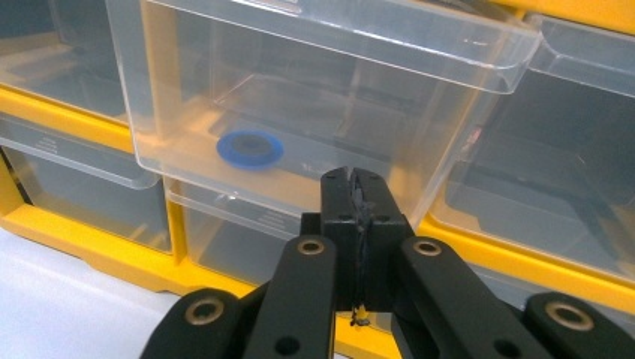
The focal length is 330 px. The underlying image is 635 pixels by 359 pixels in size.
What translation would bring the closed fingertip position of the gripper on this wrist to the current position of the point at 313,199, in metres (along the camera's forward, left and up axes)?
(0.022, 0.010, -0.002)

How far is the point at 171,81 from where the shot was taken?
0.445 feet

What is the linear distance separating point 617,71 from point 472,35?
0.038 m

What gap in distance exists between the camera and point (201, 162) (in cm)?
14.9

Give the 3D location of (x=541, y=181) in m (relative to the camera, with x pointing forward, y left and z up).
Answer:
(0.122, -0.084, -0.001)

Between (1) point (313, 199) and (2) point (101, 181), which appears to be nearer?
(1) point (313, 199)

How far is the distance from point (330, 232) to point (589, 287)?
4.82 inches

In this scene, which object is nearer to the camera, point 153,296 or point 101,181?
point 101,181

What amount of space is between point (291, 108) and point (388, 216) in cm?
5.5

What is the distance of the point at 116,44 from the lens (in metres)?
0.132

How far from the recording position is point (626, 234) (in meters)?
0.121

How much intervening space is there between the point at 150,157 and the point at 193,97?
0.124 feet

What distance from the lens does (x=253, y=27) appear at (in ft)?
0.351

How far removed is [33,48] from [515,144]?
25.4 cm

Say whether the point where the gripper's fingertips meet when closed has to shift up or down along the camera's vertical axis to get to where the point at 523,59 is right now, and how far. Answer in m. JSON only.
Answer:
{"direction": "up", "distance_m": 0.040}

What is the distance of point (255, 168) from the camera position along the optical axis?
0.147m

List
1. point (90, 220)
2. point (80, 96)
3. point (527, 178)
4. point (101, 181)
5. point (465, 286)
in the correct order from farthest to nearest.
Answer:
point (90, 220), point (101, 181), point (80, 96), point (527, 178), point (465, 286)

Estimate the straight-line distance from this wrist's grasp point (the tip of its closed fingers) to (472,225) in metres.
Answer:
0.062

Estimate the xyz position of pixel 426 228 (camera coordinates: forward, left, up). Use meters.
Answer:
(0.137, -0.046, -0.021)

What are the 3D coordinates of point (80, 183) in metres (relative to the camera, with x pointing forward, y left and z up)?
(0.191, 0.140, -0.003)

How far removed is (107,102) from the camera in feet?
0.522

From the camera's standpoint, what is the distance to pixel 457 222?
13.6 centimetres

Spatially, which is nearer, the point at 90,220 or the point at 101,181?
the point at 101,181

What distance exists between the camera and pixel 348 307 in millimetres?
82

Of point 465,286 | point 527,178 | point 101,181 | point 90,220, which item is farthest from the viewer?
point 90,220

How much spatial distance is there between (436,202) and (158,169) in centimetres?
12.6

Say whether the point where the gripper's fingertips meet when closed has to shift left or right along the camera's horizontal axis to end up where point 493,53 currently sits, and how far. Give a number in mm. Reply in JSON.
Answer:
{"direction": "right", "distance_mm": 41}
